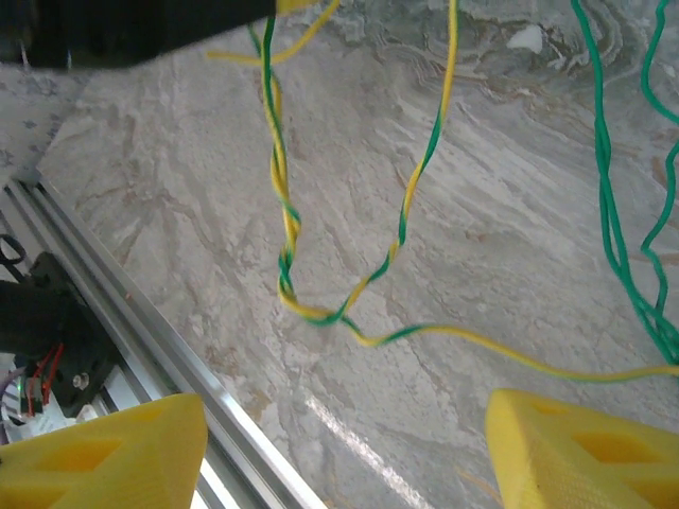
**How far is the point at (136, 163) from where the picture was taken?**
Around 424 millimeters.

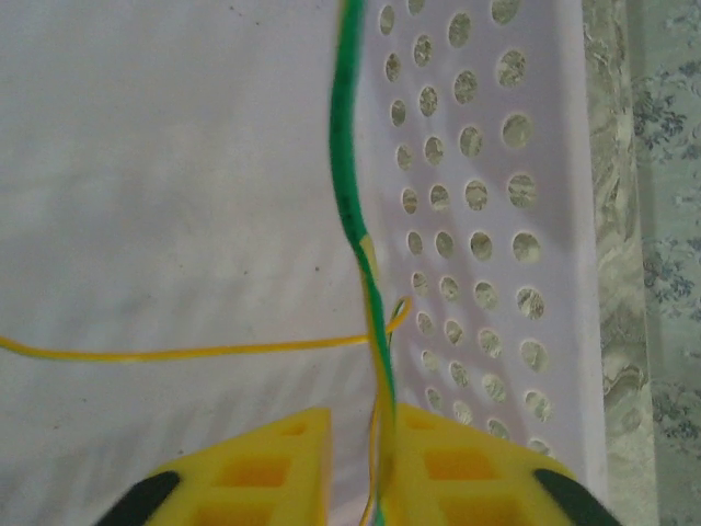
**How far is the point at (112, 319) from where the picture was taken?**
Around 125 millimeters.

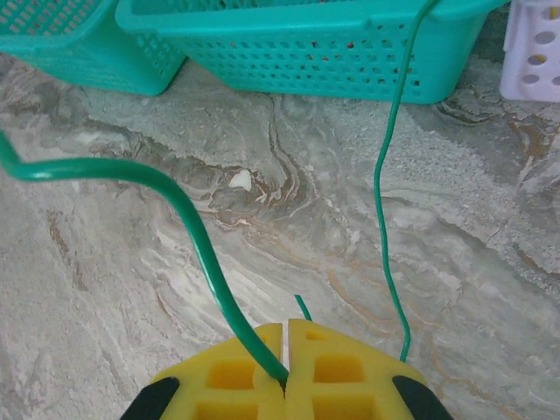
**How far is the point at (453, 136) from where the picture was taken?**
Around 224 millimeters.

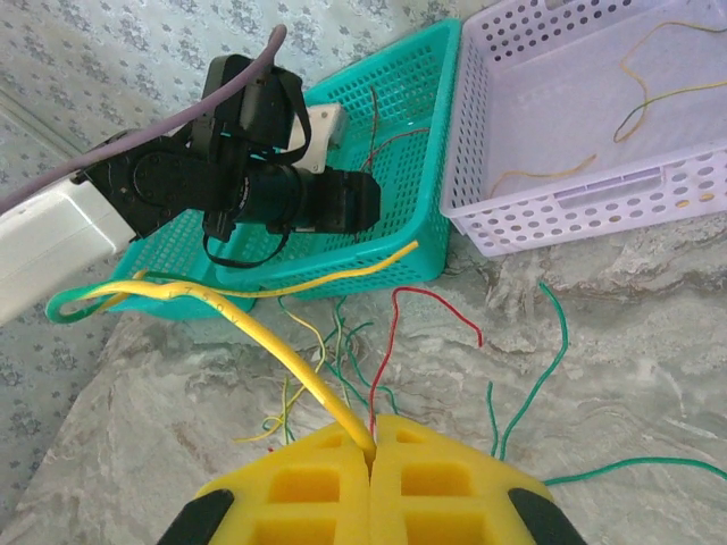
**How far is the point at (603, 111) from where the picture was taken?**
Around 447 millimeters.

